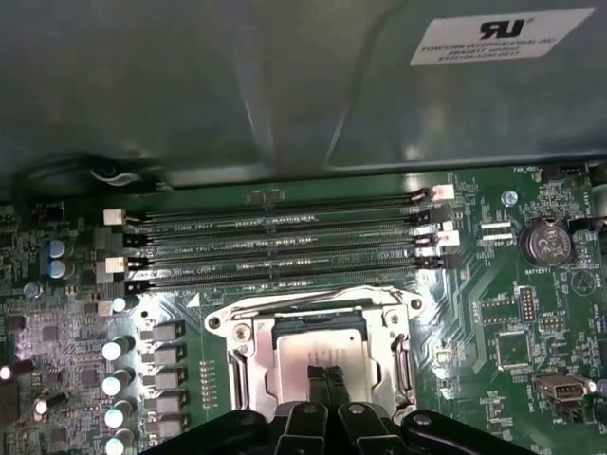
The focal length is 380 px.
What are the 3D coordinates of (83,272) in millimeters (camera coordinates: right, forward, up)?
(-102, 172, -19)

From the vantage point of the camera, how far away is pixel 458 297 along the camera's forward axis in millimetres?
178

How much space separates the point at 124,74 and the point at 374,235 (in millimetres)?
124

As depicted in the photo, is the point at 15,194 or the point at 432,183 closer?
the point at 15,194

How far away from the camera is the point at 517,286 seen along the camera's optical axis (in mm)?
180

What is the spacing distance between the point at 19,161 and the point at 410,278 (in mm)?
165

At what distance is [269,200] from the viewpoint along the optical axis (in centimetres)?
17.7

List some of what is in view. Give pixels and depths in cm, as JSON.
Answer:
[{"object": "green motherboard", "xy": [494, 303], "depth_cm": 17.9}, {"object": "cpu cover", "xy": [312, 309], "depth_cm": 17.2}]

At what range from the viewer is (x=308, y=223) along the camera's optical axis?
176 millimetres

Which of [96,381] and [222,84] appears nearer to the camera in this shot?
[222,84]

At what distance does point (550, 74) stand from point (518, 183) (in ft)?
0.335

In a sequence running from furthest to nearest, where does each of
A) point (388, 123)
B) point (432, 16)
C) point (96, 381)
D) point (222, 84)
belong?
1. point (96, 381)
2. point (388, 123)
3. point (222, 84)
4. point (432, 16)

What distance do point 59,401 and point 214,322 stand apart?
0.074m

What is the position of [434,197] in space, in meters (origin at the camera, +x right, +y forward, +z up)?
(0.058, 0.164, 0.015)

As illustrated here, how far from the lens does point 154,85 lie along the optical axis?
0.090m

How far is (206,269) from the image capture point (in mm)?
173

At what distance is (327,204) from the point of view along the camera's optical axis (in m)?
0.177

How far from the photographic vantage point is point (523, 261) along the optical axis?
0.181 meters
